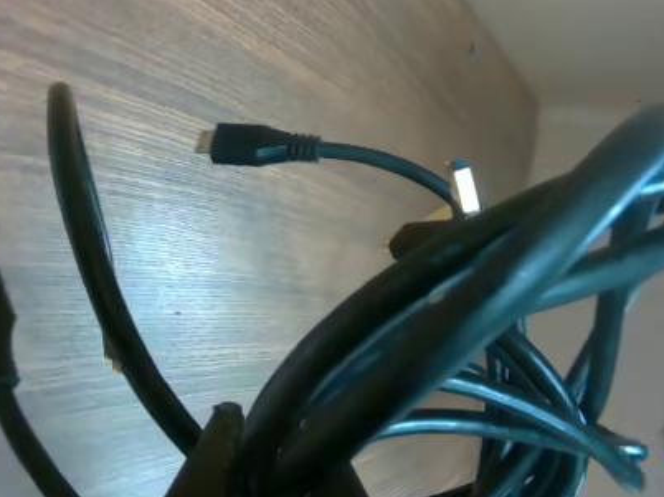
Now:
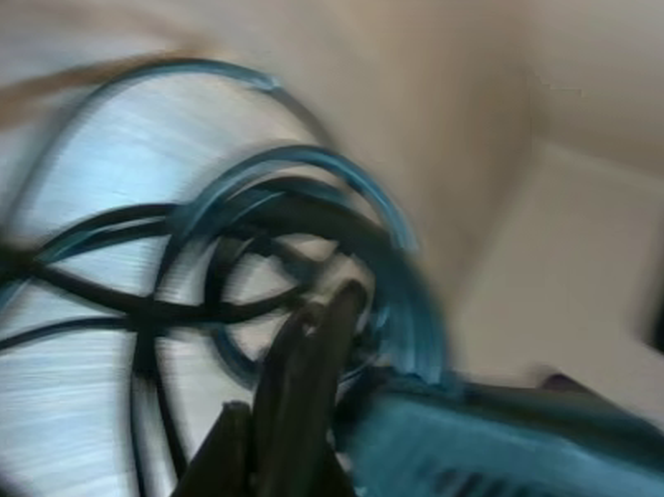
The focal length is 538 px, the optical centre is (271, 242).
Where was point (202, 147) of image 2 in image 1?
[159, 188]
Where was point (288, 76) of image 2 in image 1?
[219, 114]
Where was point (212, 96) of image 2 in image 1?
[154, 146]
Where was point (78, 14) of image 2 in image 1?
[24, 111]
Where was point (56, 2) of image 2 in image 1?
[5, 108]
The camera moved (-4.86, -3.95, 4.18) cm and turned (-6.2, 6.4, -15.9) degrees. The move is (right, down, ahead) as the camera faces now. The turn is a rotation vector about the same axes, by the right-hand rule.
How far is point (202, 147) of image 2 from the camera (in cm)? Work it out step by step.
In image 1: (159, 188)
Lens distortion: small
With the camera's turn undone = (159, 188) rotated by (6.2, -6.4, 15.9) degrees = (121, 88)
Disparity in x = 121 - 202 = -81 px
Pixels from centre = 121 - 271 = -150 px
Depth = (focal length * move right - pixels from centre * move ahead) / disparity = (538 * (-4.86) - (-150) * 4.18) / (-81) = (-2614.68 - (-627)) / (-81) = -1987.68 / (-81) = 24.5 cm
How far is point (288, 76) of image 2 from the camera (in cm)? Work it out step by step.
In image 1: (219, 114)
Lens distortion: small
With the camera's turn undone = (219, 114) rotated by (6.2, -6.4, 15.9) degrees = (203, 31)
Disparity in x = 203 - 288 = -85 px
Pixels from centre = 203 - 271 = -68 px
Depth = (focal length * move right - pixels from centre * move ahead) / disparity = (538 * (-4.86) - (-68) * 4.18) / (-85) = (-2614.68 - (-284.24)) / (-85) = -2330.44 / (-85) = 27.4 cm
